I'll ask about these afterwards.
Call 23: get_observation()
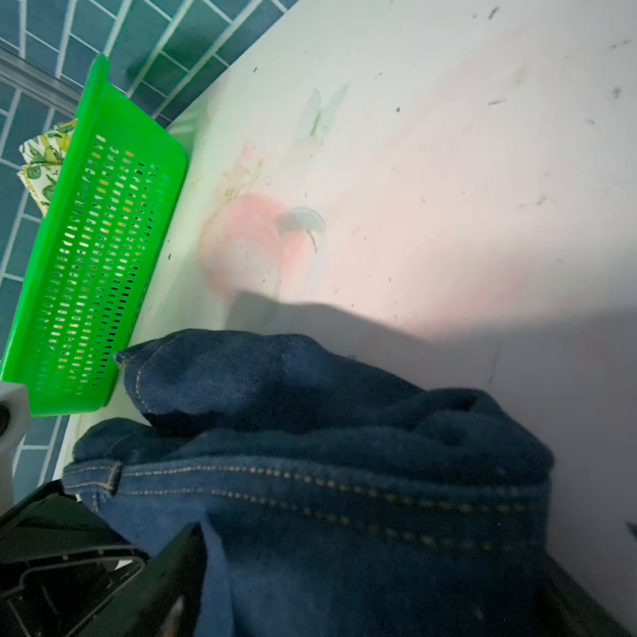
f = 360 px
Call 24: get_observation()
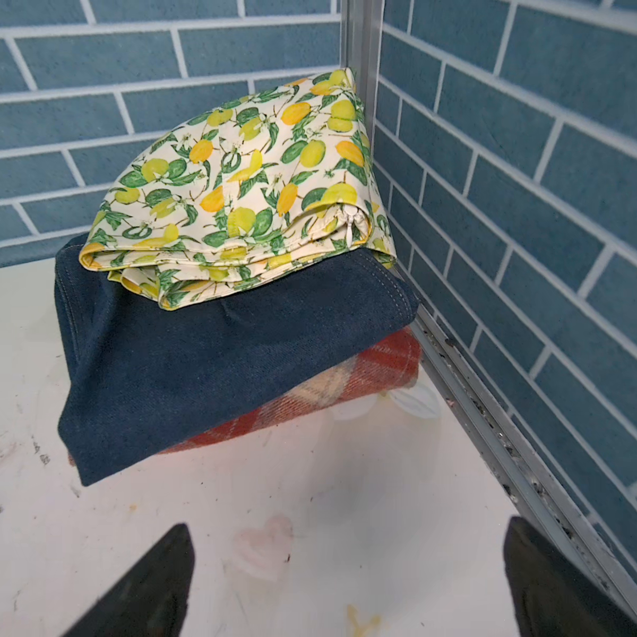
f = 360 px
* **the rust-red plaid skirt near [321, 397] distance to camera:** 25.2 cm
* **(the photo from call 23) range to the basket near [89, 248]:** 34.6 cm
